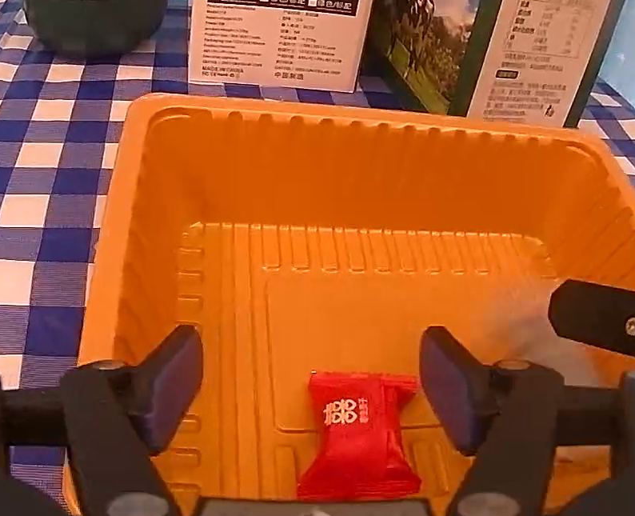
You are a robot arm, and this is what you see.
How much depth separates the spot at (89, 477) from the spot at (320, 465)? ~6.1 inches
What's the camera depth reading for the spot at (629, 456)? ~2.7 inches
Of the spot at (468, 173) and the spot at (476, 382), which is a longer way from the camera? the spot at (468, 173)
